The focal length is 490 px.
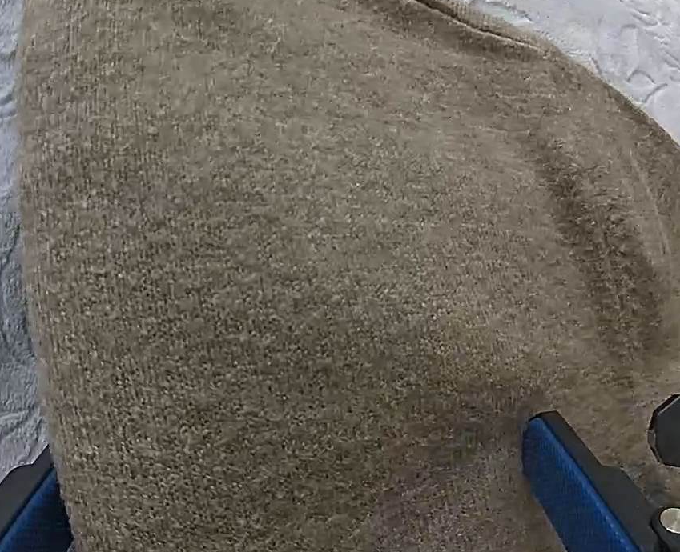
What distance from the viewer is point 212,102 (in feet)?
0.32

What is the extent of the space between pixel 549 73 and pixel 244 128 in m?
0.14

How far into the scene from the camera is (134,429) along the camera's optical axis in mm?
75

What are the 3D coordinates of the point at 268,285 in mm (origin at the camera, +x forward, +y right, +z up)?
(94, -14, -2)

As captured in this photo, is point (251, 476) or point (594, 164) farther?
point (594, 164)

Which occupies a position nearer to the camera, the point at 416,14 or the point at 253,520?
the point at 253,520

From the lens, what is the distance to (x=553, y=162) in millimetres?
158

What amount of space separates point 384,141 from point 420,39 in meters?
0.06

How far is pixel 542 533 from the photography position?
0.408 ft

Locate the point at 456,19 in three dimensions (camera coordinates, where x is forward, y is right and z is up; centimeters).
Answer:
(16.1, 4.4, 9.4)

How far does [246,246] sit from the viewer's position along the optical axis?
0.306 ft

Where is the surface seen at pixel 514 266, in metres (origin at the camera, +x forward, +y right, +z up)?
(0.135, 0.050, 0.003)

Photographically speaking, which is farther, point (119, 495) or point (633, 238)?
point (633, 238)

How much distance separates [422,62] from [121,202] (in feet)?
0.36

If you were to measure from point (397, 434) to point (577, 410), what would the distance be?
0.227 feet

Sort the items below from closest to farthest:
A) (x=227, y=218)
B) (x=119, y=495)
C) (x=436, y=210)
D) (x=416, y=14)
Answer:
(x=119, y=495) → (x=227, y=218) → (x=436, y=210) → (x=416, y=14)

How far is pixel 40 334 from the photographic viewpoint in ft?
0.24

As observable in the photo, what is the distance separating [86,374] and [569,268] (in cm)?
14.1

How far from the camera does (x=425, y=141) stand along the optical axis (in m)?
0.13

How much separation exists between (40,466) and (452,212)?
11.7 centimetres

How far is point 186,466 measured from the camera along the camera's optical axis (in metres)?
0.08

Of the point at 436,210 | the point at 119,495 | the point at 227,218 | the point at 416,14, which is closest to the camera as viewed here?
the point at 119,495

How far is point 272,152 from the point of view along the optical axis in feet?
0.34
